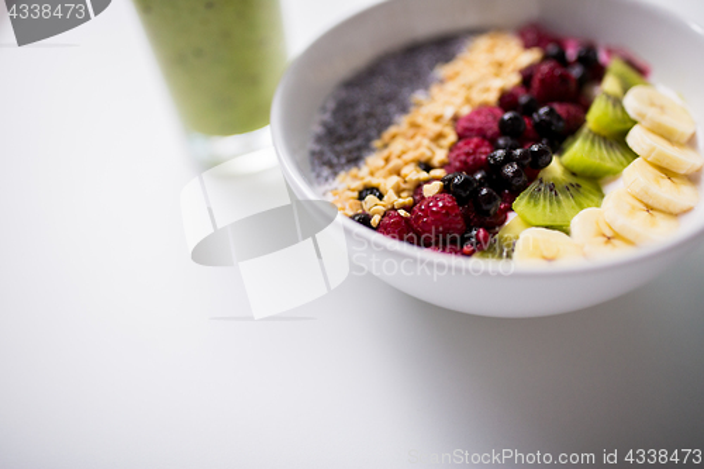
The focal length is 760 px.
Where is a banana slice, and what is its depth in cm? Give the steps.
Location: (637, 219)
Edge pixels: (603, 203), (672, 233)
Span in the image = sqrt((672 - 603)^2 + (233 - 203)^2) = 75 px
Physical span: about 3.0 cm
Depth = focal length * physical span / span in the image = 760 * 3.0 / 75 = 30.4 cm
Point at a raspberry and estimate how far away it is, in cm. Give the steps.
Location: (437, 219)
Edge pixels: (411, 224), (461, 213)
Span in the image = sqrt((461 - 411)^2 + (224 - 213)^2) = 51 px
Physical span: about 2.1 cm
Depth = focal length * physical span / span in the image = 760 * 2.1 / 51 = 31.3 cm
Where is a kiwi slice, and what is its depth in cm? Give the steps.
Location: (556, 197)
Edge pixels: (516, 210), (597, 185)
Span in the image = sqrt((597 - 516)^2 + (210 - 185)^2) = 85 px
Physical span: about 3.6 cm
Depth = focal length * physical span / span in the image = 760 * 3.6 / 85 = 32.2 cm
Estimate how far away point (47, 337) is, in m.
0.350
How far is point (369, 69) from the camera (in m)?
0.416
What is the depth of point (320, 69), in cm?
39.2
